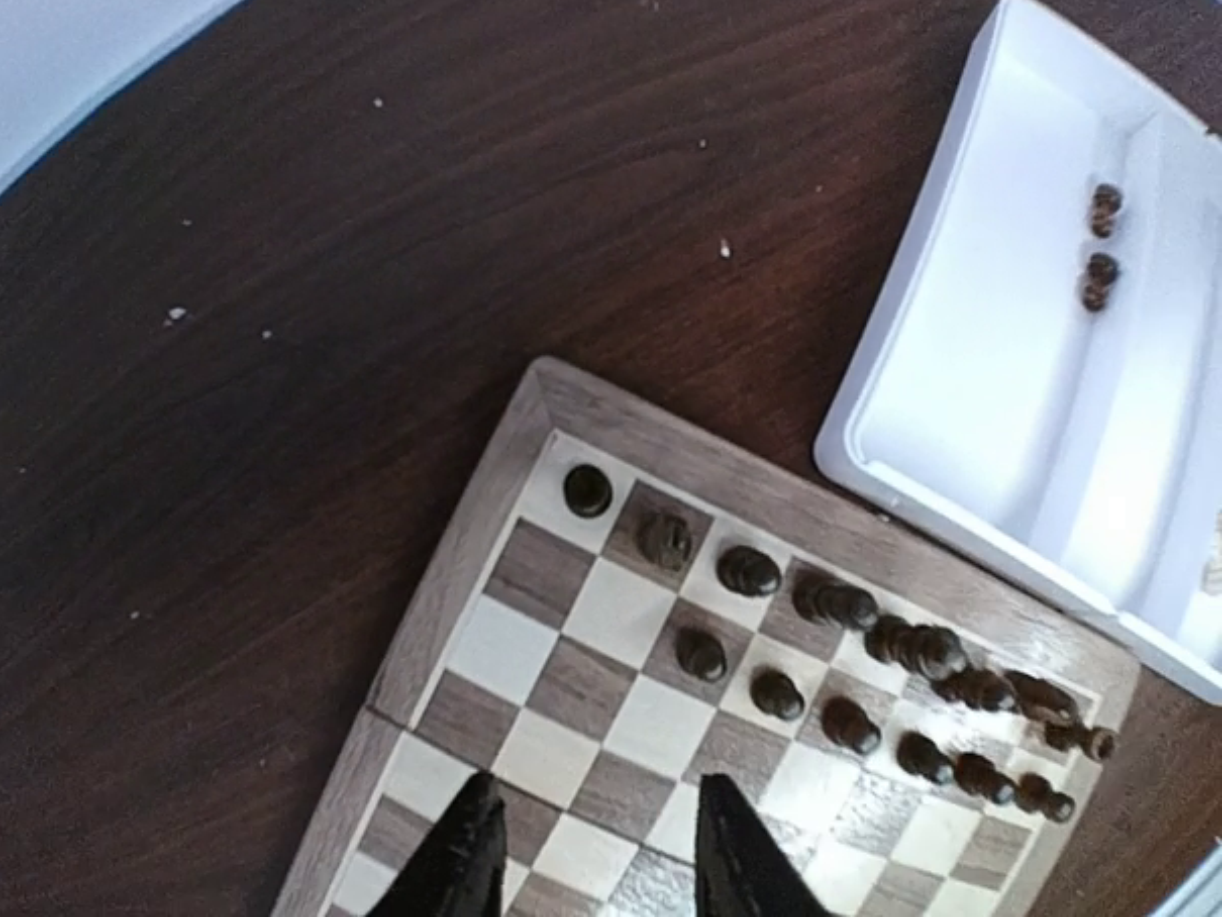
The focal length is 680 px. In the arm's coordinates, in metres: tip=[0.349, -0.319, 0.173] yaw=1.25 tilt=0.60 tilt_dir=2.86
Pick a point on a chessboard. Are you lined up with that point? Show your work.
Chessboard: pixel (532, 669)
Where the gripper would land if lowered straight down: (613, 673)
Gap right in the image ≈ -0.028 m
Gap up in the image ≈ 0.001 m
Image right, in the arm's axes = (cos(yaw), sin(yaw)) = (cos(1.25), sin(1.25)) = (0.315, 0.949)
Image up, in the arm's axes = (-sin(yaw), cos(yaw)) = (-0.949, 0.315)
Move = gap right * image right + gap up * image up = -0.028 * (0.315, 0.949) + 0.001 * (-0.949, 0.315) = (-0.010, -0.026) m
Target = tip + move = (0.349, -0.319) + (-0.010, -0.026) = (0.339, -0.345) m
Distance to move = sqrt((-0.010)^2 + (-0.026)^2) = 0.028 m
Lined up (within 0.02 m)? 0.028 >= 0.02, so no
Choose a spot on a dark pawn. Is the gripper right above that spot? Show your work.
Dark pawn: pixel (748, 572)
Where the gripper would land if lowered straight down: (613, 673)
Gap right in the image ≈ 0.045 m
Gap up in the image ≈ 0.036 m
Image right, in the arm's axes = (cos(yaw), sin(yaw)) = (cos(1.25), sin(1.25)) = (0.315, 0.949)
Image up, in the arm's axes = (-sin(yaw), cos(yaw)) = (-0.949, 0.315)
Move = gap right * image right + gap up * image up = 0.045 * (0.315, 0.949) + 0.036 * (-0.949, 0.315) = (-0.020, 0.054) m
Target = tip + move = (0.349, -0.319) + (-0.020, 0.054) = (0.329, -0.265) m
Distance to move = sqrt((-0.020)^2 + 0.054^2) = 0.058 m
Lined up (within 0.02 m)? 0.058 >= 0.02, so no
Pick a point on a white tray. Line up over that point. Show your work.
White tray: pixel (1045, 433)
Where the gripper would land if lowered straight down: (613, 673)
Gap right in the image ≈ 0.188 m
Gap up in the image ≈ 0.090 m
Image right, in the arm's axes = (cos(yaw), sin(yaw)) = (cos(1.25), sin(1.25)) = (0.315, 0.949)
Image up, in the arm's axes = (-sin(yaw), cos(yaw)) = (-0.949, 0.315)
Move = gap right * image right + gap up * image up = 0.188 * (0.315, 0.949) + 0.090 * (-0.949, 0.315) = (-0.026, 0.207) m
Target = tip + move = (0.349, -0.319) + (-0.026, 0.207) = (0.323, -0.112) m
Distance to move = sqrt((-0.026)^2 + 0.207^2) = 0.209 m
Lined up to begin with (within 0.02 m)? 0.209 >= 0.02, so no
